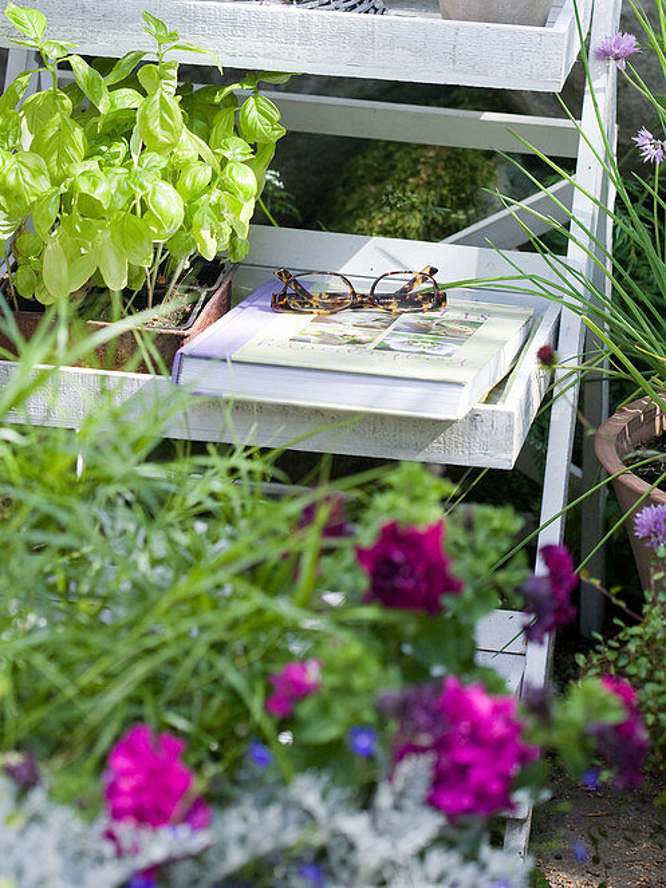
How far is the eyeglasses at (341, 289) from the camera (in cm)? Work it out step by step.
Endpoints: (272, 295), (446, 294)
Actual span ≈ 14.5 cm
Apparent span = √((446 - 272)² + (295 - 294)²) = 174 px
Focal length ≈ 3610 px
Depth = focal length × actual span / apparent span = 3610 × 14.5 / 174 = 300.8 cm
